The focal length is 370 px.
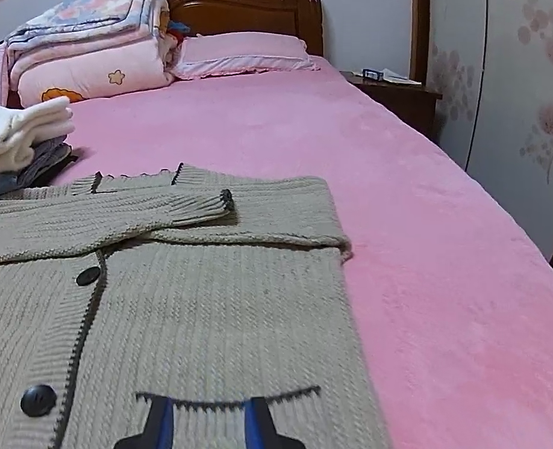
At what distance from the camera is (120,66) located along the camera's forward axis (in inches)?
48.47

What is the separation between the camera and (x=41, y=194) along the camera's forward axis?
0.519m

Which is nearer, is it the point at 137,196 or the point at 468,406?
the point at 468,406

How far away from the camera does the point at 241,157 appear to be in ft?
2.167

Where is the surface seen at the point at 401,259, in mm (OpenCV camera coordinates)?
(139, 32, 393)

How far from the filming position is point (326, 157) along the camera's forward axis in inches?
26.13

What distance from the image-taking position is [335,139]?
2.488 feet

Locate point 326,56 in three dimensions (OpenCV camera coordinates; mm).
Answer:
(304, -942, 1890)

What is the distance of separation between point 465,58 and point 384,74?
1.440 ft

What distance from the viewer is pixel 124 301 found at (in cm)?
31.8

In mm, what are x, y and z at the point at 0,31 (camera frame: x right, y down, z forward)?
(-1491, -1294, 1527)

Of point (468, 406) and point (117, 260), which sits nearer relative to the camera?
point (468, 406)

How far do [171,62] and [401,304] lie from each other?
1.553 metres

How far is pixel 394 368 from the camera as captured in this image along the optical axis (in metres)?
0.266

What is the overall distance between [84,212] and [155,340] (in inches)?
11.19

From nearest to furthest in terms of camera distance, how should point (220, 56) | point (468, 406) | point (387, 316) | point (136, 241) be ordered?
point (468, 406) → point (387, 316) → point (136, 241) → point (220, 56)

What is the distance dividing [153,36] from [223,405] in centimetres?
138.5

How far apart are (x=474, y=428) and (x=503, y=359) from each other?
3.44 inches

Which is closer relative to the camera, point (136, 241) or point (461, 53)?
point (136, 241)

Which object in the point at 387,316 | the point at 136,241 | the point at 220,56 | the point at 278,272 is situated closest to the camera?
the point at 387,316

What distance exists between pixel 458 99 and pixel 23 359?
1.965 m

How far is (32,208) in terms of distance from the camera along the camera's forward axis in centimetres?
49.1

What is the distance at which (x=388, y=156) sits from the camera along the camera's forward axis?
68.8 cm
